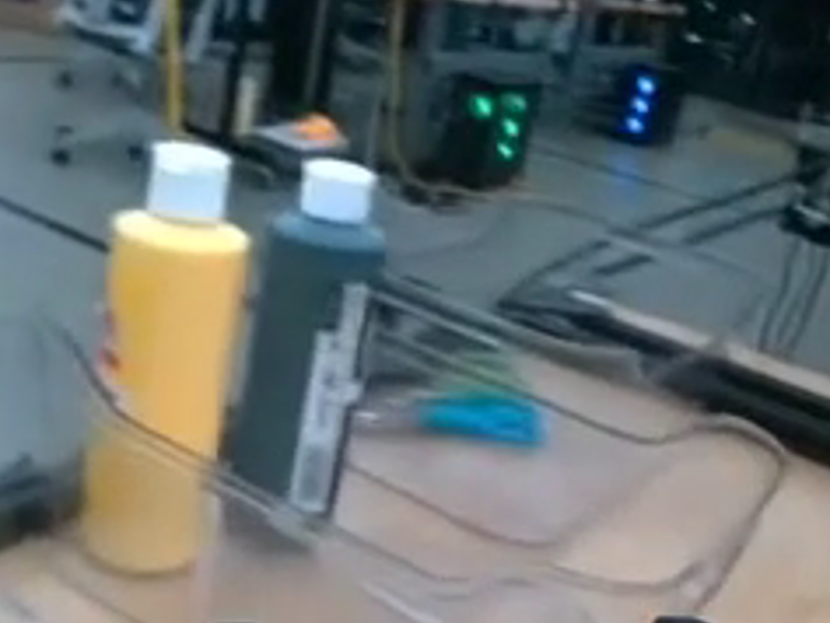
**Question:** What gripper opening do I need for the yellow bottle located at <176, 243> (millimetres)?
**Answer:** 48 millimetres

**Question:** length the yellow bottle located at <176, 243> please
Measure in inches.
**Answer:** 6.6 inches

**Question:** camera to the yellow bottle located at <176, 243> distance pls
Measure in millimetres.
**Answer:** 399 millimetres

